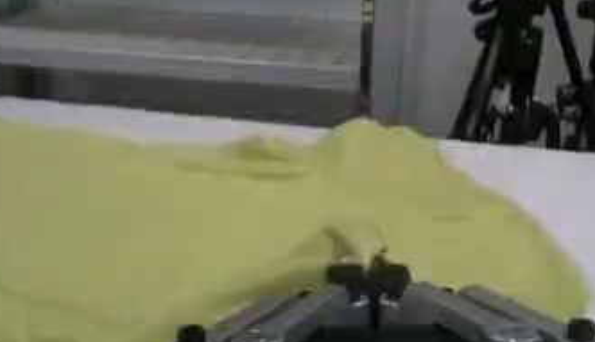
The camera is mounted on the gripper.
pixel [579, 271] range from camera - 13.6 inches
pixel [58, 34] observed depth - 49.9 inches
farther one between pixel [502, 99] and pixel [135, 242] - Pixel [502, 99]
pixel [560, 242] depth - 14.8 inches
